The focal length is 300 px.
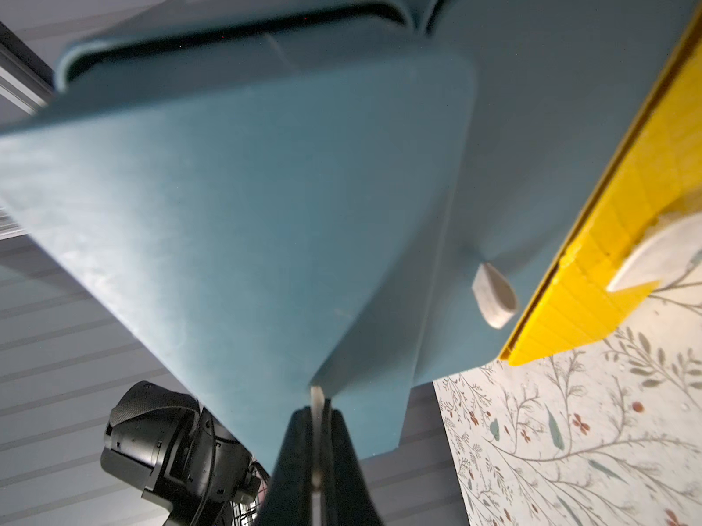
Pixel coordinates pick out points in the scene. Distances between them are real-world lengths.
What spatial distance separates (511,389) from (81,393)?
0.714m

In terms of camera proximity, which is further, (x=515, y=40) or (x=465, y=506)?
(x=465, y=506)

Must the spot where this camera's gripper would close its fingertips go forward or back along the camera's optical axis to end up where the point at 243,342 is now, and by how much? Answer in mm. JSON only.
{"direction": "back", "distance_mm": 20}

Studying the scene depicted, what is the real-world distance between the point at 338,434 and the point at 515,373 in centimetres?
29.6

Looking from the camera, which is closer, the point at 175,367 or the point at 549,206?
the point at 175,367

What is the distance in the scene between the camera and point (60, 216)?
43 millimetres

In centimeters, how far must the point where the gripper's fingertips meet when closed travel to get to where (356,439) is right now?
6.3

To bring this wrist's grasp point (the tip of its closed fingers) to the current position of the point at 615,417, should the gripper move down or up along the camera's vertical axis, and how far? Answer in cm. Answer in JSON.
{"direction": "down", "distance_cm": 4.9}

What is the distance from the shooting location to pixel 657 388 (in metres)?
0.194

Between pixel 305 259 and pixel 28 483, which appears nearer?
pixel 305 259

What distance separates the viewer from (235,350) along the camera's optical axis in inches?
3.02

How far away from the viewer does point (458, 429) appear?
0.488 metres

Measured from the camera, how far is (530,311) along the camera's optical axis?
0.168 m

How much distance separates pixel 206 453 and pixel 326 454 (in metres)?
0.241

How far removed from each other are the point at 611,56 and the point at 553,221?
53mm

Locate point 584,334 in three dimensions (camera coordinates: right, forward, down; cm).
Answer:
(13.9, 19.4, 4.0)

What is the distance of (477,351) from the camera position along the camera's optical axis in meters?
0.181

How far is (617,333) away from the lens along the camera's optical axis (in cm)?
20.8

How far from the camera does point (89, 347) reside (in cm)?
52.6

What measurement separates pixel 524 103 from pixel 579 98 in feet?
0.056

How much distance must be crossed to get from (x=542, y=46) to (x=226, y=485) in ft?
1.071

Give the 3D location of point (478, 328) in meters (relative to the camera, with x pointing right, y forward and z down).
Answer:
(0.066, 0.163, 0.032)

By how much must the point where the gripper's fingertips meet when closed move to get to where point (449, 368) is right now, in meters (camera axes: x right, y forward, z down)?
(0.069, 0.092, 0.011)

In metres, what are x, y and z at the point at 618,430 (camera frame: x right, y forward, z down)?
(0.181, 0.224, 0.106)

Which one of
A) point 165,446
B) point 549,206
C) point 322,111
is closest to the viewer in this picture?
point 322,111

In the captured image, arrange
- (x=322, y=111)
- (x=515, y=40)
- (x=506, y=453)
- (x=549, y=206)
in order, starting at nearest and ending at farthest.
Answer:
(x=322, y=111) → (x=515, y=40) → (x=549, y=206) → (x=506, y=453)

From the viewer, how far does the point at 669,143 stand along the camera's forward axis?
4.18 inches
